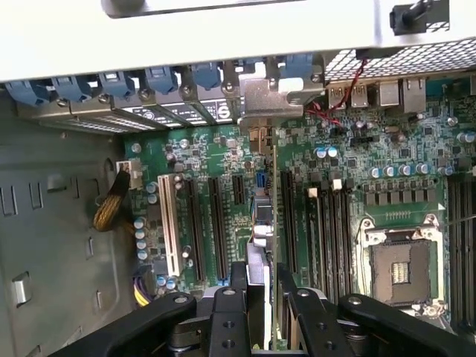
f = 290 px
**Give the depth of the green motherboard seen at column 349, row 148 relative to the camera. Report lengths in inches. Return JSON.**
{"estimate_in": 9.8}

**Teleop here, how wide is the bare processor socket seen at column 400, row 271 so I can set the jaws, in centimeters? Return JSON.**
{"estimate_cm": 4.9}

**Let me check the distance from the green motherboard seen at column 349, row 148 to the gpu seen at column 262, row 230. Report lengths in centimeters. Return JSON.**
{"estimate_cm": 14.3}

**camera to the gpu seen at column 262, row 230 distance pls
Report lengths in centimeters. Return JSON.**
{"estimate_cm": 14.5}

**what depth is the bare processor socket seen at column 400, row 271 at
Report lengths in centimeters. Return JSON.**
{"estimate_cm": 25.6}

